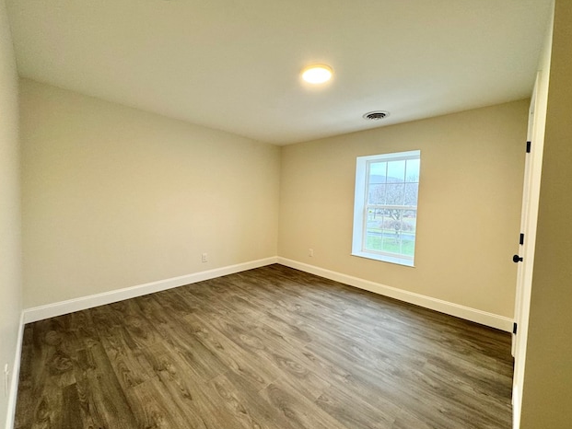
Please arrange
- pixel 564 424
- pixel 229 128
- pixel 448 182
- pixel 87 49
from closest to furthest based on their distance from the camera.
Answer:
pixel 564 424 < pixel 87 49 < pixel 448 182 < pixel 229 128

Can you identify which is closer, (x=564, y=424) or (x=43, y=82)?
(x=564, y=424)

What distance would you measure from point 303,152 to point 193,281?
2802 mm

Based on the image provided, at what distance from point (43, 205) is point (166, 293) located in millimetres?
1605

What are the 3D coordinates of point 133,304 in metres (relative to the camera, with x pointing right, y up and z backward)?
(-1.81, -1.06, -2.78)

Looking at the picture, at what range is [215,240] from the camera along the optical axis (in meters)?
3.75

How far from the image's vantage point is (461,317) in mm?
2667

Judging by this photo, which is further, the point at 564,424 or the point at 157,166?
the point at 157,166

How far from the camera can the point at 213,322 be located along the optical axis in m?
2.44

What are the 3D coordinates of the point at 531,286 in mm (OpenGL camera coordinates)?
(1155, -342, -1115)

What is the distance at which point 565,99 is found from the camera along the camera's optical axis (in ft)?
3.33

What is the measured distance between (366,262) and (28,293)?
152 inches

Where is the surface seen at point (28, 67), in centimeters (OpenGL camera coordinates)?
(-219, 125, -199)

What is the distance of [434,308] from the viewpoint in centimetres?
285

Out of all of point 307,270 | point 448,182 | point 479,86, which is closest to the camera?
point 479,86

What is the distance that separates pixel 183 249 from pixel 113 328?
1.29 metres

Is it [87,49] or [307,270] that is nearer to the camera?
[87,49]

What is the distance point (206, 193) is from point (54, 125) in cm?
176

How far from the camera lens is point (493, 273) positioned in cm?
248

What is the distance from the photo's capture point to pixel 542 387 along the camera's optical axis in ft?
3.58

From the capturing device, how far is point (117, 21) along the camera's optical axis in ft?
4.72

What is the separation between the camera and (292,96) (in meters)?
2.39

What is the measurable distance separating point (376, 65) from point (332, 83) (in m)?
0.41
